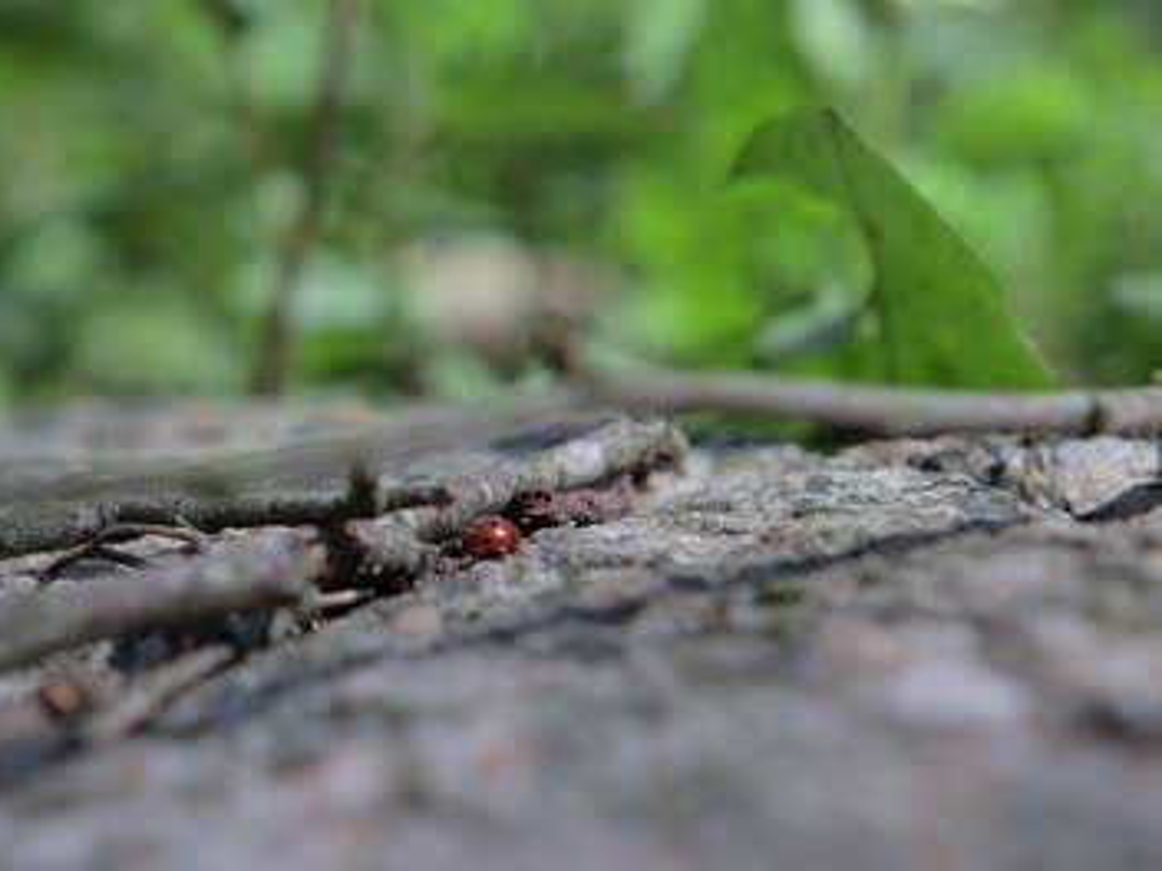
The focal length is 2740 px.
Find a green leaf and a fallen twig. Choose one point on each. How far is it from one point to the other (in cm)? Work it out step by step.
Green leaf: at (906, 258), depth ≈ 33.4 cm
Fallen twig: at (496, 493), depth ≈ 30.2 cm
Gap across the image ≈ 5.8 cm
Depth gap = 33.4 - 30.2 = 3.2 cm
Total distance = sqrt(gap across the image^2 + depth gap^2) = sqrt(5.8^2 + 3.2^2) = 6.6 cm
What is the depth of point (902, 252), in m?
0.334
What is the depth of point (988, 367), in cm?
33.3
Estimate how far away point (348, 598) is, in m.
0.279
